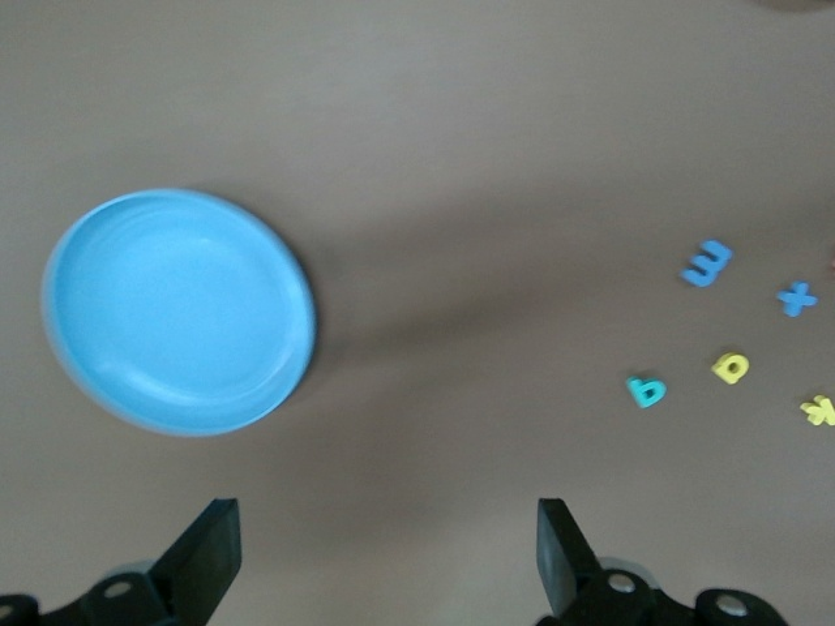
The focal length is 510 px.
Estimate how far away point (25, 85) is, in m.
0.35
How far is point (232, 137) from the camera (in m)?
0.37
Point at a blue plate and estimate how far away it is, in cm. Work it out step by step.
Position in the image: (180, 316)
Opposite edges: (73, 227), (285, 396)
Size in pixels = sqrt((285 - 73)^2 + (396 - 227)^2) = 271 px
Physical size ≈ 19.6 cm
Distance from the camera = focal length * physical size / size in pixels = 510 * 19.6 / 271 = 36.9 cm
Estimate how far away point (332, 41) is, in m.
0.35
